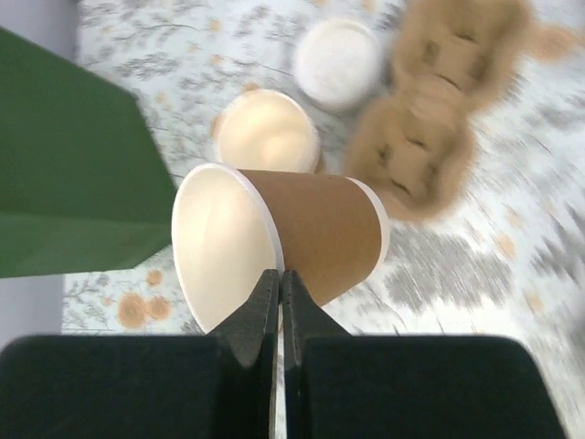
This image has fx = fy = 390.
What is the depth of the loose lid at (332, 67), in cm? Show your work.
Physical size ≈ 9.2 cm
Opposite edges: (307, 95), (369, 28)
Apparent size = √((369 − 307)² + (95 − 28)²) = 91 px
Distance from the camera = focal length × physical size ÷ apparent size = 390 × 9.2 ÷ 91 = 39.4 cm
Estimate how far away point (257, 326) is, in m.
0.09
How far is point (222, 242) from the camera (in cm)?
20.7
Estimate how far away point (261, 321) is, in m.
0.09
